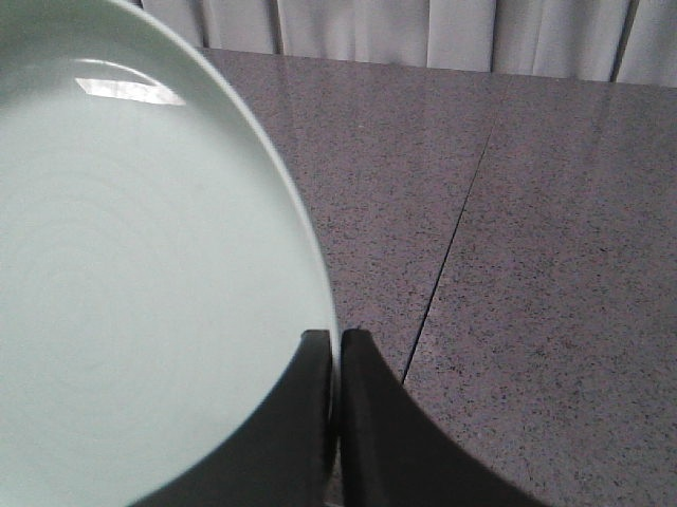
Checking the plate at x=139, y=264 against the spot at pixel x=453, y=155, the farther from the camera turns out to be the spot at pixel x=453, y=155.
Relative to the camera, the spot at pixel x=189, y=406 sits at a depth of 143 millimetres.
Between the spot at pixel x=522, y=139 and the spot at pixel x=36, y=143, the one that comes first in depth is the spot at pixel x=36, y=143.
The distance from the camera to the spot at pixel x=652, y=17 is 661 millimetres.
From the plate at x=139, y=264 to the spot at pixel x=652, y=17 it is 739 millimetres.
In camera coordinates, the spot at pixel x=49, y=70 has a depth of 148 millimetres.
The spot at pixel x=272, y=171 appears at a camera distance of 131 millimetres.
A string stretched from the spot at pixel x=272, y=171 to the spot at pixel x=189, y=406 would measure 68 millimetres.
